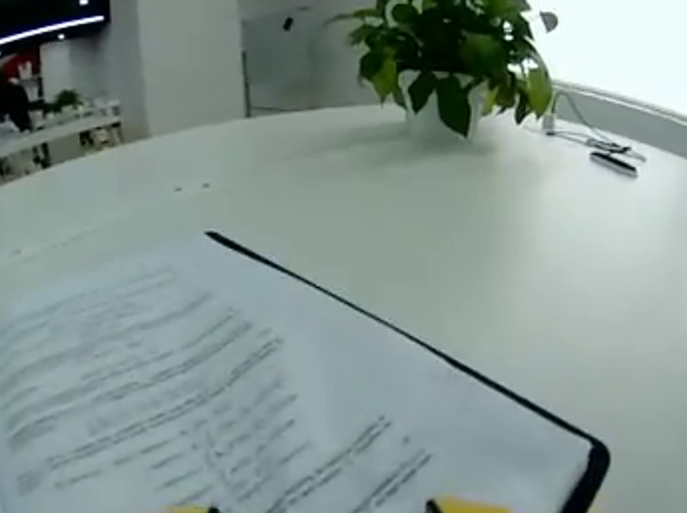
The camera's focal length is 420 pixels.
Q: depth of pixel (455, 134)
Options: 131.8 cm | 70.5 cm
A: 70.5 cm
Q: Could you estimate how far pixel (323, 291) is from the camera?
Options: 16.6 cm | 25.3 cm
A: 25.3 cm
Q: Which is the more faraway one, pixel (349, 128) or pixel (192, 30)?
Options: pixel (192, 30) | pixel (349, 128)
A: pixel (192, 30)
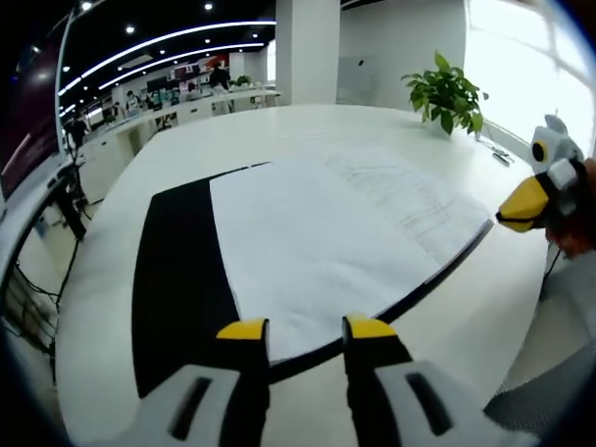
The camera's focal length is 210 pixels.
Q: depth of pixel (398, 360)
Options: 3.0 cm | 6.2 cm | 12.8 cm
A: 6.2 cm
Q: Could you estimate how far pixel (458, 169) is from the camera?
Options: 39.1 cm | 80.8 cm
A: 39.1 cm
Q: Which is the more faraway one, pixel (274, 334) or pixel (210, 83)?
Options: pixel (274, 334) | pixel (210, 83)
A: pixel (210, 83)
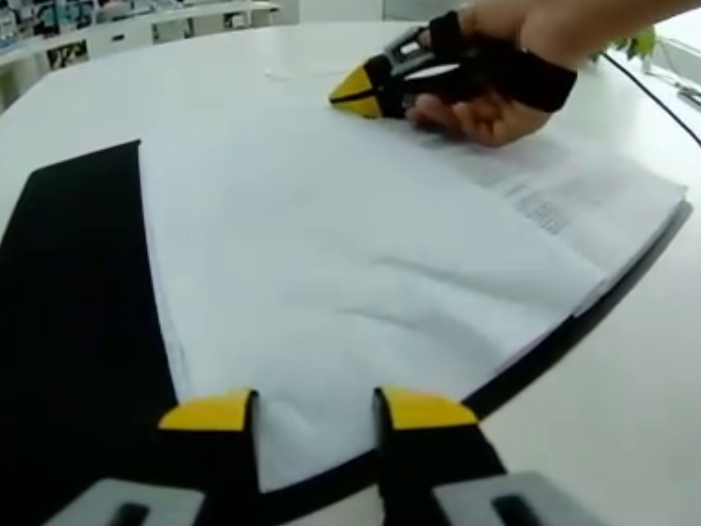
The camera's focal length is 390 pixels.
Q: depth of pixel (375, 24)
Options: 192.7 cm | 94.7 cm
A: 94.7 cm
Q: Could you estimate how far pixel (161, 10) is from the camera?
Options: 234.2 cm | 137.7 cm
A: 234.2 cm
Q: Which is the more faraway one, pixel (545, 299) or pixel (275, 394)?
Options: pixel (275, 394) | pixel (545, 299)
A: pixel (545, 299)
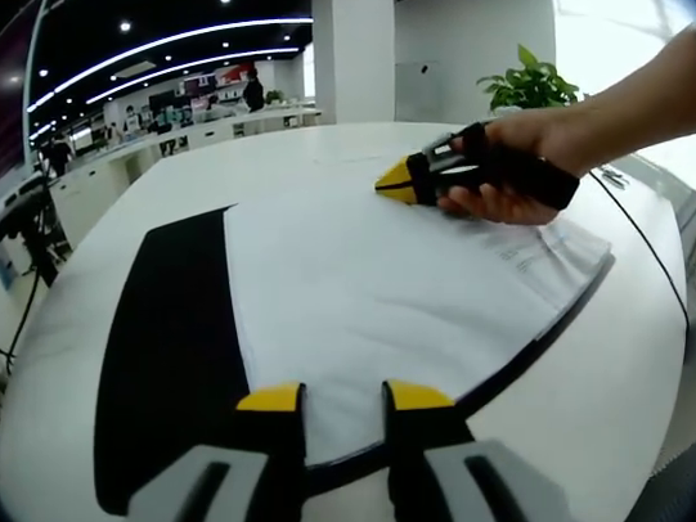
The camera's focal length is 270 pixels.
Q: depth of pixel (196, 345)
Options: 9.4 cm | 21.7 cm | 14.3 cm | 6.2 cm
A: 14.3 cm
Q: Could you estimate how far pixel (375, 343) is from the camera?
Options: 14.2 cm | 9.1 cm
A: 14.2 cm
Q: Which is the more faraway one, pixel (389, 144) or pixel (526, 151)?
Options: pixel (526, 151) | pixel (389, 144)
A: pixel (389, 144)
